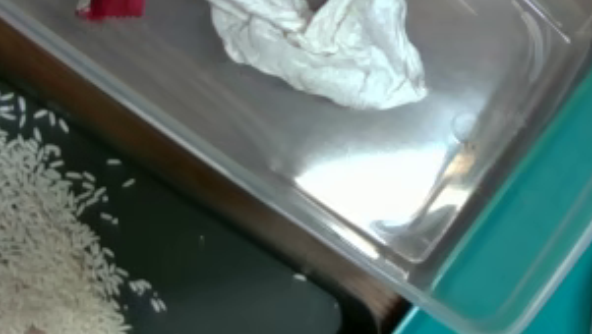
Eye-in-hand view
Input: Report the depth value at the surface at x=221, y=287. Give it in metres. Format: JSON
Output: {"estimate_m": 0.332}
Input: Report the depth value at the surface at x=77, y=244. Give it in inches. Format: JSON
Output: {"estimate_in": 12.6}
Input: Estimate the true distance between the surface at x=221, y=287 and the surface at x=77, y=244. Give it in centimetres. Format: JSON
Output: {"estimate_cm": 7.0}
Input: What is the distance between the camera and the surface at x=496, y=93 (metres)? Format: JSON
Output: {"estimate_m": 0.344}
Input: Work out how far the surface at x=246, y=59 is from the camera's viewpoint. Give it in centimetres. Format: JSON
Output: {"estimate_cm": 29.8}
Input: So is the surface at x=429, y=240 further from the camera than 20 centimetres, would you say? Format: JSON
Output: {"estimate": true}
